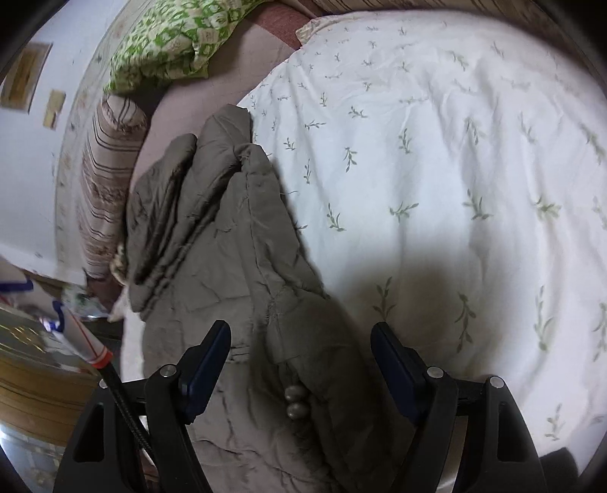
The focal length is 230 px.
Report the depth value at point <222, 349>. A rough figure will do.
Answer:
around 0.10 m
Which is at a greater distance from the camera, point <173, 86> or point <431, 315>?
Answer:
point <173, 86>
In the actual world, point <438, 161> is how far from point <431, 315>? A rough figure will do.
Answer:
around 0.09 m
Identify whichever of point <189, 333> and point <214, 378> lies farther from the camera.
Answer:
point <189, 333>
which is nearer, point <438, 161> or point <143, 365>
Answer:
point <438, 161>
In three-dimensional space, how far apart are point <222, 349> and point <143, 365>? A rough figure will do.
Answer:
around 0.47 m
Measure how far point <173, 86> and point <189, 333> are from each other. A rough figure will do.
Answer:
around 0.63 m
